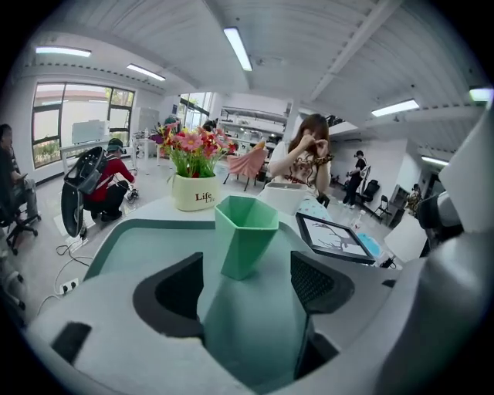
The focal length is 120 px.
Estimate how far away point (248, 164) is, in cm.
204.1
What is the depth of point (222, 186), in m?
2.259
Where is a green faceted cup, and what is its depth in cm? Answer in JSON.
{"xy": [245, 236], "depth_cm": 9.5}
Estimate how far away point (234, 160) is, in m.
2.142
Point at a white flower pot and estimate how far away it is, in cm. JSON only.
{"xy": [193, 191], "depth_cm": 23.6}
